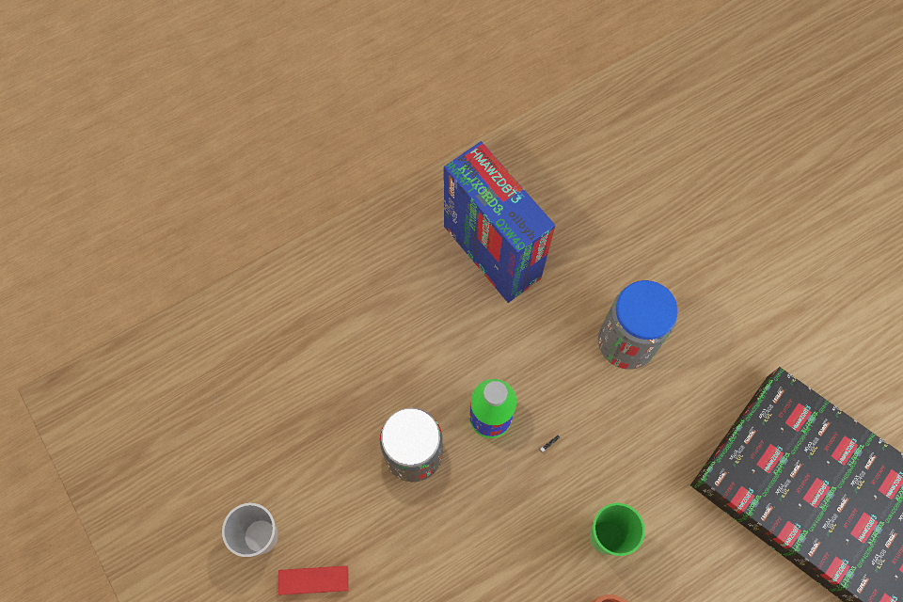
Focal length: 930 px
Depth estimate for the cup at x=249, y=530, please. -> 1.26 m
Depth reading at the jar at x=412, y=444? -> 1.19 m
Camera-to-pixel x=455, y=144 range? -> 2.47 m
Please estimate how far the cup at x=249, y=530 lies from pixel x=56, y=235. -> 1.41 m
How far is pixel x=793, y=187 from where the picture was taken? -> 1.45 m
The block at x=313, y=580 — depth? -> 1.23 m
